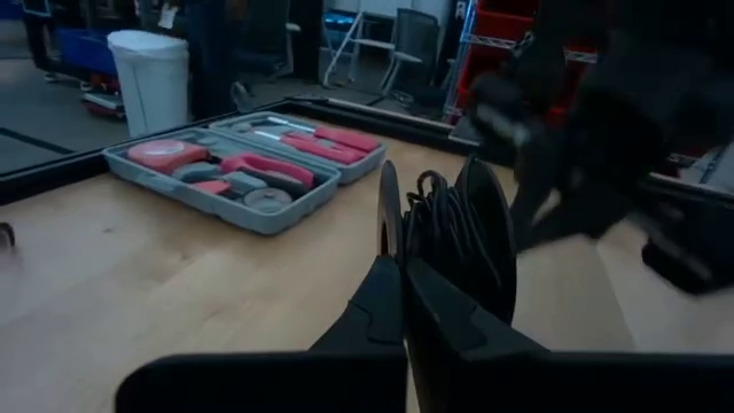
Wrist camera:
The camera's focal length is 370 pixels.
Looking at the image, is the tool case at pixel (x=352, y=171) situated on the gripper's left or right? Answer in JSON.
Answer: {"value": "left"}
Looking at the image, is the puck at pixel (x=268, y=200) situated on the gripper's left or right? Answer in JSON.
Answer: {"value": "left"}
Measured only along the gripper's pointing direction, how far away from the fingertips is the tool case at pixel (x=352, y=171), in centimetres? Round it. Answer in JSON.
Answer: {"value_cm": 29}
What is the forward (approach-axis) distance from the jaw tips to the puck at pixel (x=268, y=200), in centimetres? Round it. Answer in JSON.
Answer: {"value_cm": 21}
